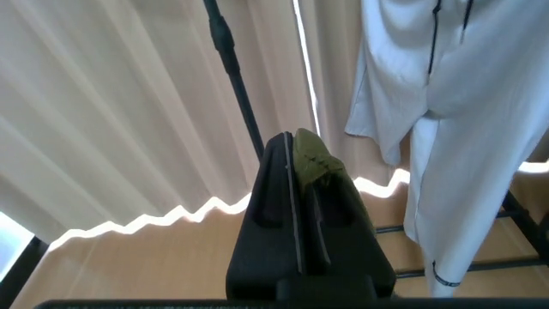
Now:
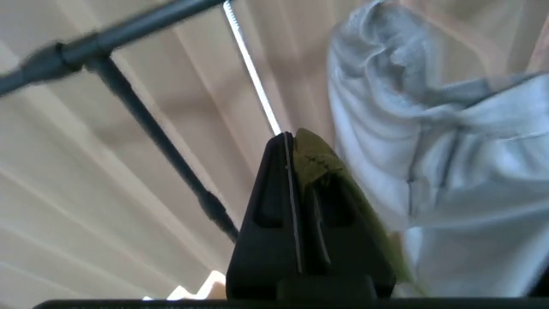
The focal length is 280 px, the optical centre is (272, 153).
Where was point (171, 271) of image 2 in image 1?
[172, 180]
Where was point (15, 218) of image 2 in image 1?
[34, 74]
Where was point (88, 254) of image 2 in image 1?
[96, 138]
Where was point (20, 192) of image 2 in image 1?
[41, 41]
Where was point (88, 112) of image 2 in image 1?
out of view
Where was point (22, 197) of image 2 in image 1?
[43, 49]
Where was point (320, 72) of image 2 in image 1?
out of view
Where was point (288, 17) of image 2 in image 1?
out of view
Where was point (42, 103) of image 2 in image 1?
out of view
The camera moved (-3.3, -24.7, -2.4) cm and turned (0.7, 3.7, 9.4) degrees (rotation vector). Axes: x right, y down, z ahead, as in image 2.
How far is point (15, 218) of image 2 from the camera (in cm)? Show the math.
Match in image 1: (34, 74)
Lens distortion: small
Corrected for the turn = (34, 74) rotated by (-0.7, -3.7, -9.4) degrees = (-9, 117)
Parallax in y = 117 - 218 = -101 px
Pixels from centre = 117 - 153 = -36 px
Depth = (focal length * move down - pixels from centre * move ahead) / parallax = (280 * (-24.7) - (-36) * (-2.4)) / (-101) = (-6916 - 86.4) / (-101) = -7002.4 / (-101) = 69.3 cm
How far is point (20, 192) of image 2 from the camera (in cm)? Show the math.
Match in image 1: (41, 41)
Lens distortion: small
Corrected for the turn = (41, 41) rotated by (-0.7, -3.7, -9.4) degrees = (-6, 81)
Parallax in y = 81 - 192 = -111 px
Pixels from centre = 81 - 153 = -72 px
Depth = (focal length * move down - pixels from centre * move ahead) / parallax = (280 * (-24.7) - (-72) * (-2.4)) / (-111) = (-6916 - 172.8) / (-111) = -7088.8 / (-111) = 63.9 cm
